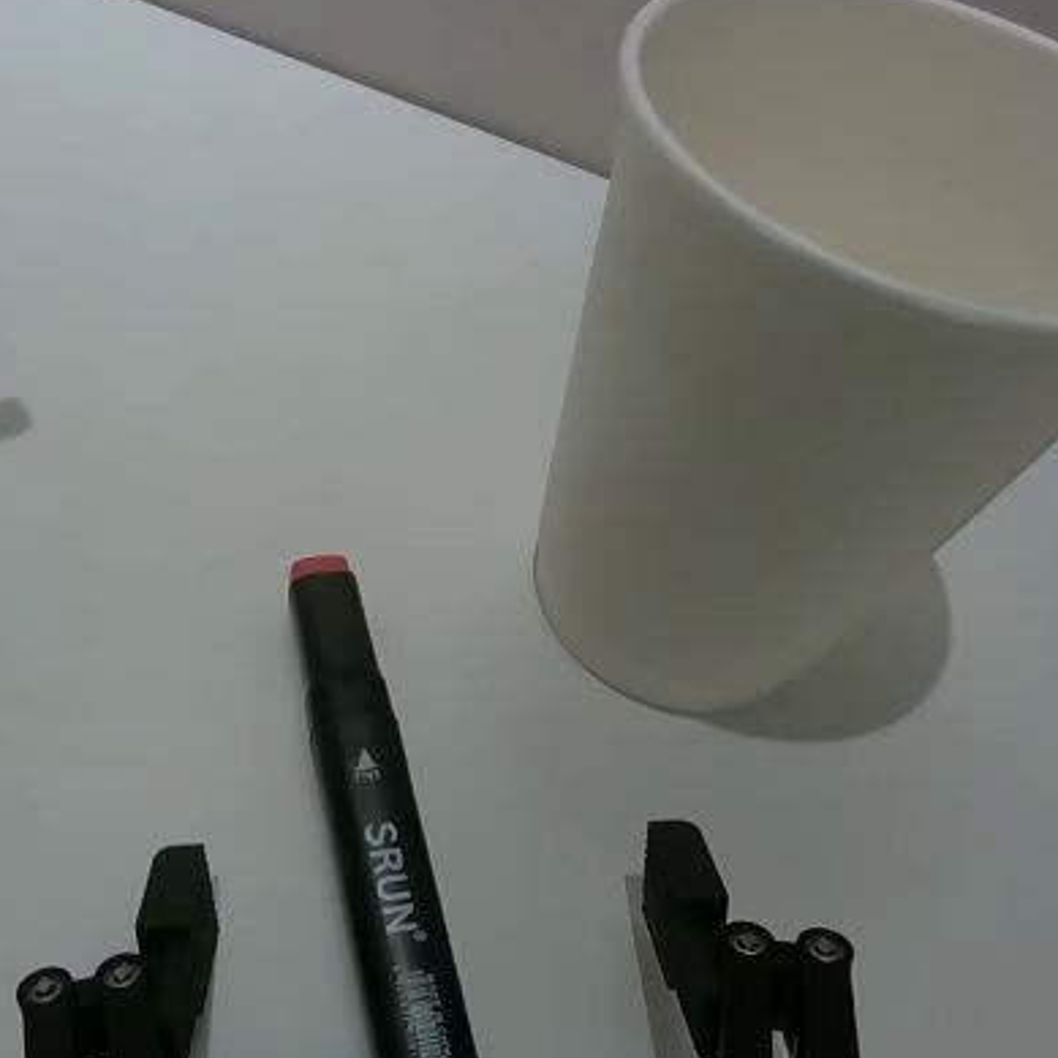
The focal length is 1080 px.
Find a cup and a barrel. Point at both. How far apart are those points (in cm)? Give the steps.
Cup: at (844, 357), depth ≈ 12.9 cm
Barrel: at (368, 798), depth ≈ 18.6 cm
Gap in the image plane ≈ 8.9 cm
Depth gap = 18.6 − 12.9 = 5.7 cm
Straight-line distance = √(gap in the image plane² + depth gap²) = √(8.9² + 5.7²) = 10.6 cm
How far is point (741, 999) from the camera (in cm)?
14.1
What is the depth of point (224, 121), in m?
0.333
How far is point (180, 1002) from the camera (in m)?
0.146
